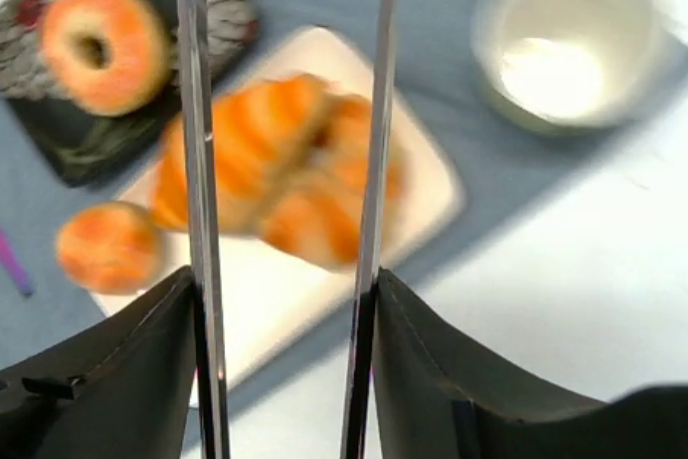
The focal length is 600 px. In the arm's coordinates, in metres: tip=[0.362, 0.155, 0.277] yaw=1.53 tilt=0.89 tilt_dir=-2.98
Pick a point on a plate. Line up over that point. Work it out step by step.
Plate: pixel (277, 295)
Going straight down, the gripper lands at: (390, 236)
Gap right in the picture ≈ -0.079 m
Gap up in the picture ≈ -0.043 m
Picture right, in the arm's axes = (cos(yaw), sin(yaw)) = (cos(1.53), sin(1.53)) = (0.041, 0.999)
Picture up, in the arm's axes = (-sin(yaw), cos(yaw)) = (-0.999, 0.041)
Move = gap right × picture right + gap up × picture up = -0.079 × (0.041, 0.999) + (-0.043) × (-0.999, 0.041) = (0.040, -0.081) m
Target = tip + move = (0.362, 0.155) + (0.040, -0.081) = (0.402, 0.074) m
Distance to move = √(0.040² + (-0.081)²) = 0.090 m
Lined up before moving (within 0.02 m)? 0.090 ≥ 0.02, so no
